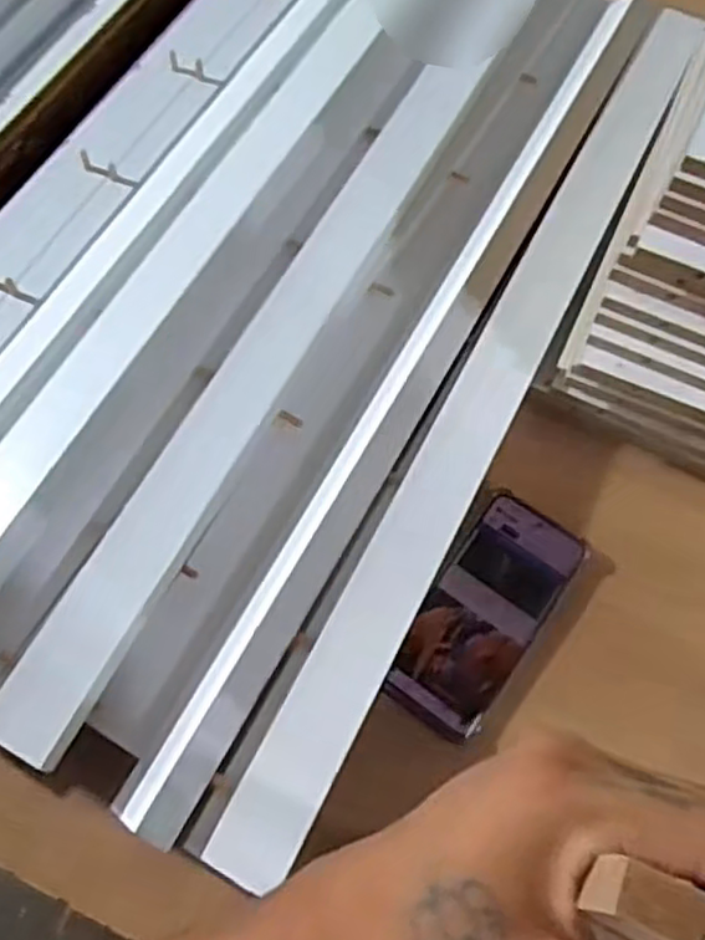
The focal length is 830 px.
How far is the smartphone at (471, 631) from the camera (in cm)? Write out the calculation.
Edge pixels: (545, 515), (419, 717)
True size across the view: about 16.1 cm
Size in pixels = sqrt((545 - 419)^2 + (717 - 515)^2) = 238 px
Depth = focal length * true size / size in pixels = 830 * 16.1 / 238 = 56.1 cm
